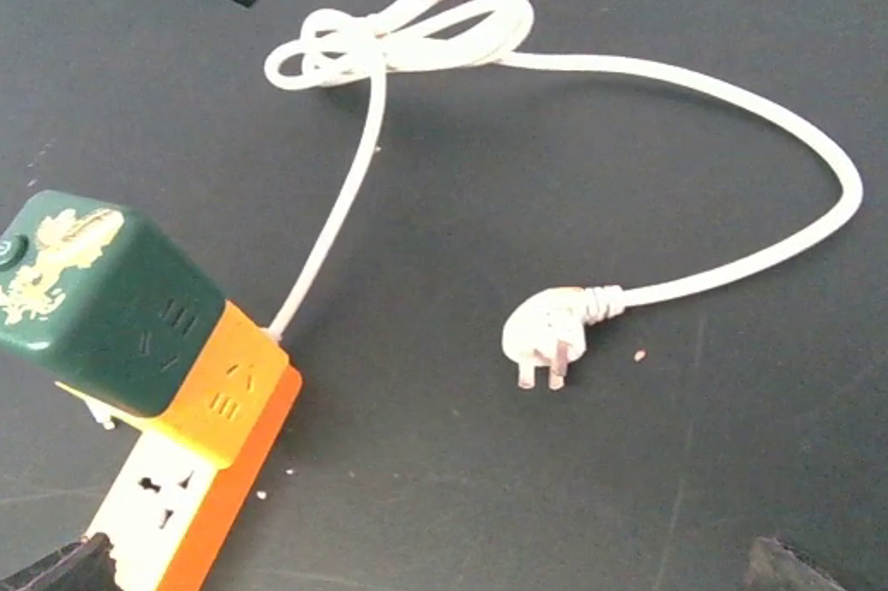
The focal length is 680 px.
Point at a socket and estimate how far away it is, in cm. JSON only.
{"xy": [165, 504], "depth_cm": 30.1}
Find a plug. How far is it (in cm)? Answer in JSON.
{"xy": [547, 330], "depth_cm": 27.9}
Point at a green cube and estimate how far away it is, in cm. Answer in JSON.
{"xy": [102, 298], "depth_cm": 20.7}
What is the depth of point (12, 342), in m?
0.204
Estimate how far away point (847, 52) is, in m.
0.324
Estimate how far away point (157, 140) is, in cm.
46.9
